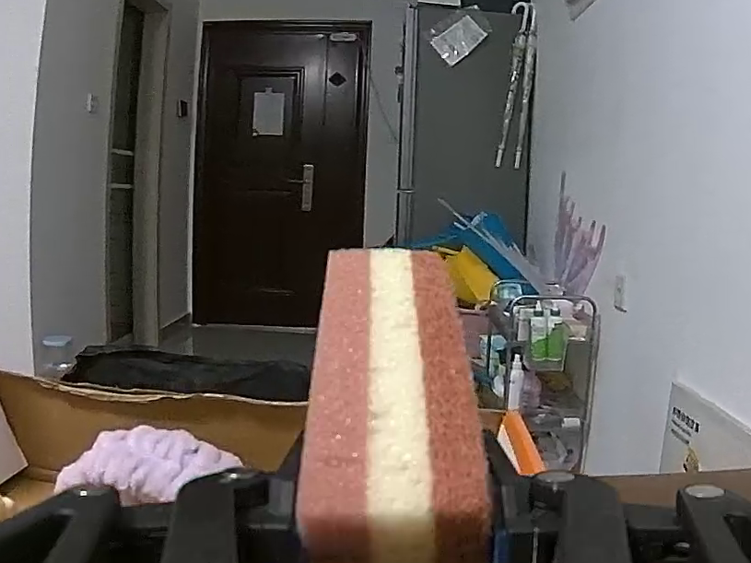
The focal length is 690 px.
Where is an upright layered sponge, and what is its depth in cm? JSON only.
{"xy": [393, 449], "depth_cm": 10.6}
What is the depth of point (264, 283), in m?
4.575
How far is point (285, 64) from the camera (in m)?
4.391
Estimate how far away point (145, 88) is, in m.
3.669
